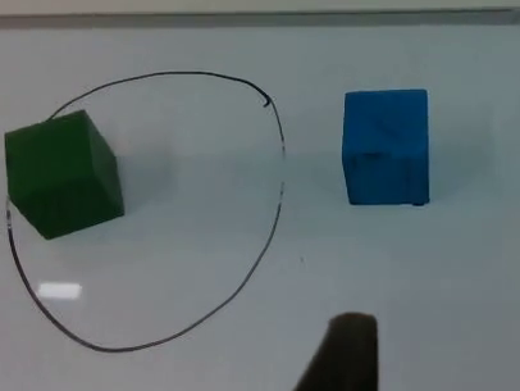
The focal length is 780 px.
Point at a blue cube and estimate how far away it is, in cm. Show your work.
Position in the image: (386, 148)
Opposite edges: (385, 91), (385, 204)
Apparent size = 204 - 91 = 113 px
True size ~ 6.8 cm
Depth = focal length * true size / apparent size = 780 * 6.8 / 113 = 46.9 cm
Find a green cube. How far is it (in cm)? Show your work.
Position in the image: (63, 172)
Opposite edges: (44, 122), (79, 229)
Apparent size = sqrt((79 - 44)**2 + (229 - 122)**2) = 113 px
True size ~ 6.8 cm
Depth = focal length * true size / apparent size = 780 * 6.8 / 113 = 46.9 cm
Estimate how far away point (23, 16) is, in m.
0.605
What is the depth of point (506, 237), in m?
0.454
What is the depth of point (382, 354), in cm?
41.8
